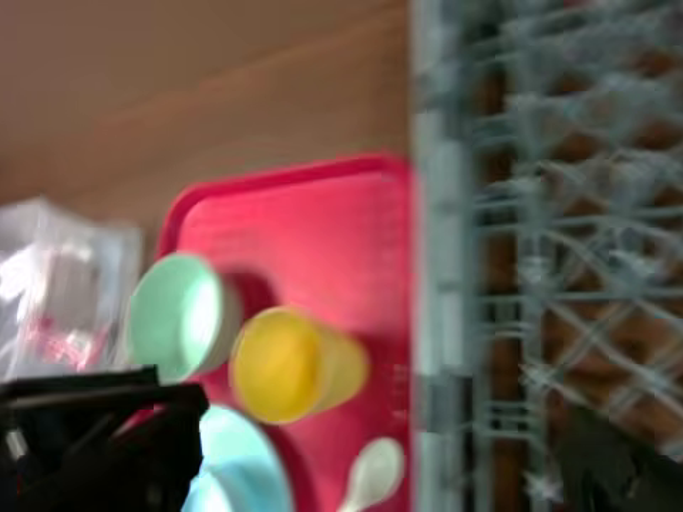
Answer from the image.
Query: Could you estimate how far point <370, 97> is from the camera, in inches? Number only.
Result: 17.2
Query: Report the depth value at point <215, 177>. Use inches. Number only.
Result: 20.4
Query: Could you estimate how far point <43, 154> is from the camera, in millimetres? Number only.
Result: 717
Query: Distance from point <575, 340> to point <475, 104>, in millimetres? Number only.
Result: 197
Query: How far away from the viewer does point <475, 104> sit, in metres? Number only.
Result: 0.364
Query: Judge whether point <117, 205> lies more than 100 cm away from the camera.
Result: no
